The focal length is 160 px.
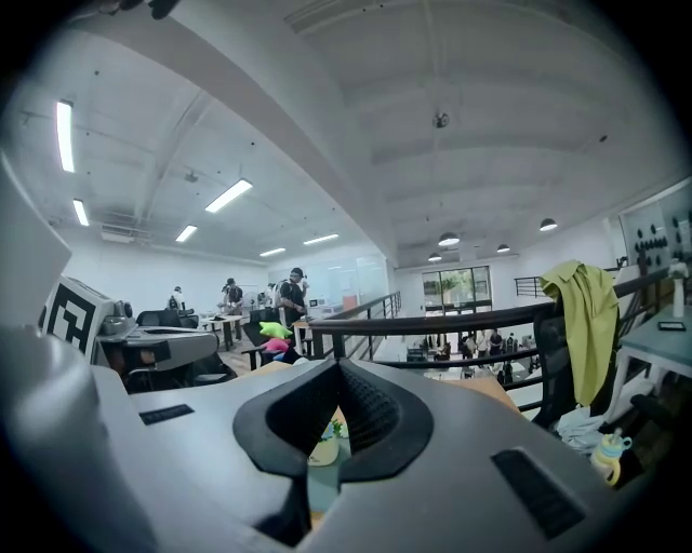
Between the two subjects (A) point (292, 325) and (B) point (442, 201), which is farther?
(B) point (442, 201)

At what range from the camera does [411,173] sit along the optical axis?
120.58 inches

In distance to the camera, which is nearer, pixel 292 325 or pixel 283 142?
pixel 283 142

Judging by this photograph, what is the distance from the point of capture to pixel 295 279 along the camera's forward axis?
8.490 ft

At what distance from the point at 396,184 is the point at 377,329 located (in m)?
3.784

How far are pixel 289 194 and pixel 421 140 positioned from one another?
310.5cm

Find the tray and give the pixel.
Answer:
[325,487]

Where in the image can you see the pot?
(321, 446)

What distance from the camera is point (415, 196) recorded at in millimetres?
3848

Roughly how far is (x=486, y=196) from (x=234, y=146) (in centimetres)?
597.7

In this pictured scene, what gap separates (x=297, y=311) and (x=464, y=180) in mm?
4645

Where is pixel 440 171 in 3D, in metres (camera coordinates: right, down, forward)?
(2.130, -2.341, 2.887)

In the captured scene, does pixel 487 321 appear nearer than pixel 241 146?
Yes

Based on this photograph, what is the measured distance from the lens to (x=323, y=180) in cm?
132.4

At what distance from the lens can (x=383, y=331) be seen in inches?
30.86

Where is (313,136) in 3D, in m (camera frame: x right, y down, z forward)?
(-0.204, -0.966, 0.900)

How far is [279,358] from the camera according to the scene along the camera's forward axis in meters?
1.382

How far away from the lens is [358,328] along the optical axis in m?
0.830

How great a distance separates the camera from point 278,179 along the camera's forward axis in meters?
3.092
